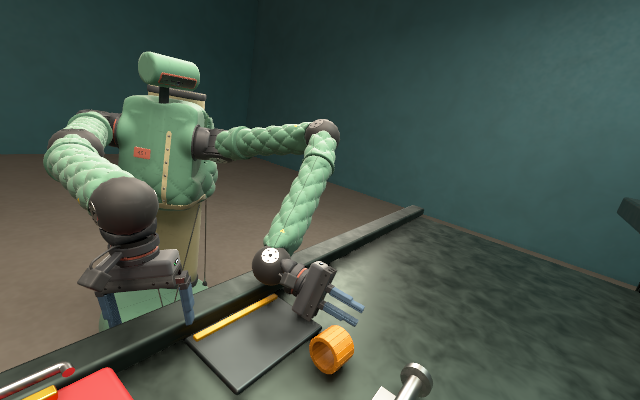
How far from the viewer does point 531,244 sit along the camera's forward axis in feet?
13.144

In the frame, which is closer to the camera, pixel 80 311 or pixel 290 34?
pixel 80 311

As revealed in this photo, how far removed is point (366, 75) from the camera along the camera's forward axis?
5071 mm

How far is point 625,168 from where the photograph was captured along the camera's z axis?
3392 millimetres

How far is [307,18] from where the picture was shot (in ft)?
18.416

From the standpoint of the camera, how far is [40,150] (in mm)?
4280

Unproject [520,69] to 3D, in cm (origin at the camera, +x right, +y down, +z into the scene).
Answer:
(252.9, -164.6, 383.6)

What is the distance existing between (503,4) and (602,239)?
122.88 inches

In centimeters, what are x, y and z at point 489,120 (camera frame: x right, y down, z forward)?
(229.0, -107.4, 410.7)

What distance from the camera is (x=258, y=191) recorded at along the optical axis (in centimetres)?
441.5

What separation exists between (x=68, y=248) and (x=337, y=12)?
5148mm

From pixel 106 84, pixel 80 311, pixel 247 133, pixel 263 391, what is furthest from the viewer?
pixel 106 84

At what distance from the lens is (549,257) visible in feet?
12.771

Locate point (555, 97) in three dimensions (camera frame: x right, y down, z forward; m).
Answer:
(2.842, -1.237, 3.670)

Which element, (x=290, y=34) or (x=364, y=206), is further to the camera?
(x=290, y=34)

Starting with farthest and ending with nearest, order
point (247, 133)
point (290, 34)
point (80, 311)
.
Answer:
point (290, 34) → point (80, 311) → point (247, 133)

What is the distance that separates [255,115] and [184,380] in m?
6.745

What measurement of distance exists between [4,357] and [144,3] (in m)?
5.212

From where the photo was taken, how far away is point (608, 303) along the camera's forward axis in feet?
3.238

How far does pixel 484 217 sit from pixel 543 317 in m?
3.862

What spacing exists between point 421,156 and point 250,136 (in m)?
4.025

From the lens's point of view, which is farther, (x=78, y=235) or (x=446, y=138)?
(x=446, y=138)

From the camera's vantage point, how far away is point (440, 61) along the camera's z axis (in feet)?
14.345
